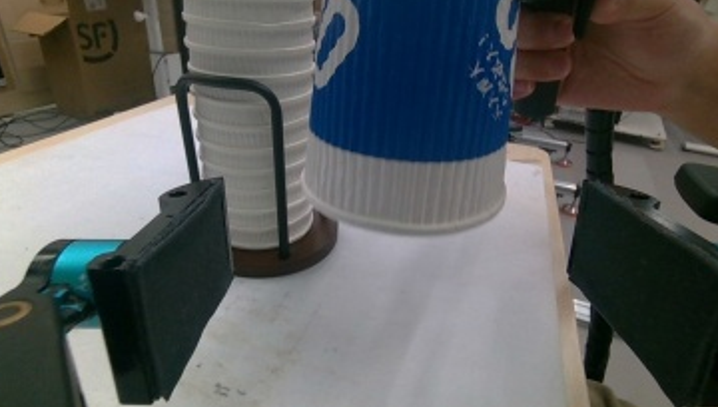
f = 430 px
Checking: how far is the surface at (573, 8) from my camera right now? Use centimetres. Return JSON. Answer: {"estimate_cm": 18.3}
Which one is closer to the lens, the surface at (118, 156) or the surface at (256, 262), in this image? Return JSON. Answer: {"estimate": "surface at (256, 262)"}
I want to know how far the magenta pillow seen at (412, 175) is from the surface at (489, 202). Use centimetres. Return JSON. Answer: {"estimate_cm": null}
Locate any cup and estimate the distance from the camera (centimetres). Return JSON. Answer: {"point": [407, 88], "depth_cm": 11.5}
